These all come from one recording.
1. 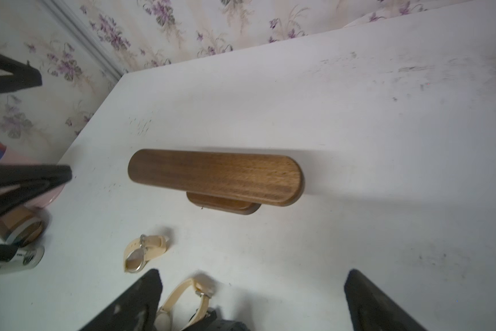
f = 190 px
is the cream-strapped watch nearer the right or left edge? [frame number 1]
left
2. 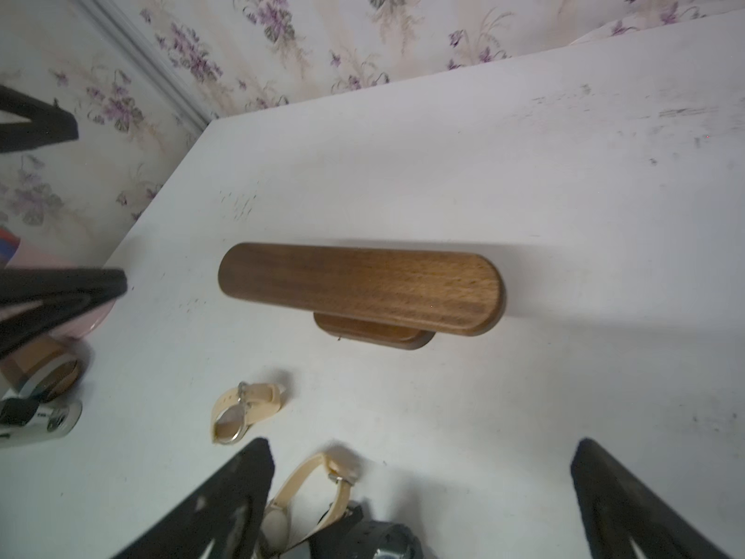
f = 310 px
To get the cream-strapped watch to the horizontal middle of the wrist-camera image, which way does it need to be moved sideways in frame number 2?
right
